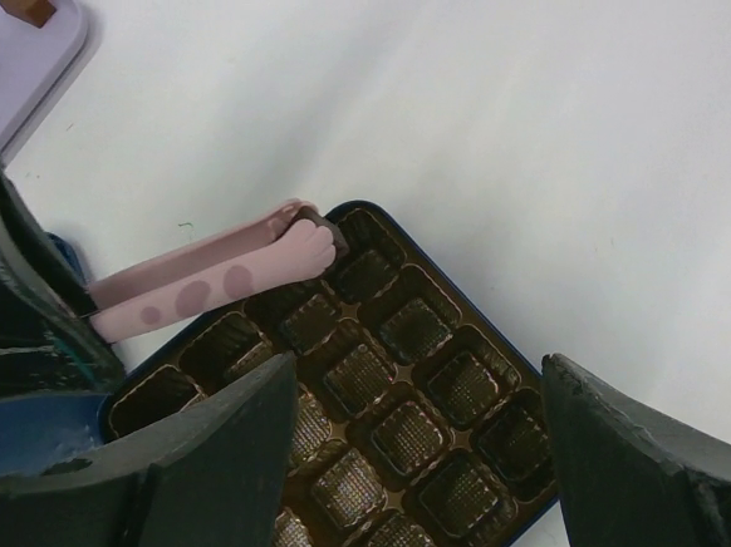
[request] Please estimate the fingertips' distance from the lilac tray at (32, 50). (in cm) Number only.
[reply] 43.2
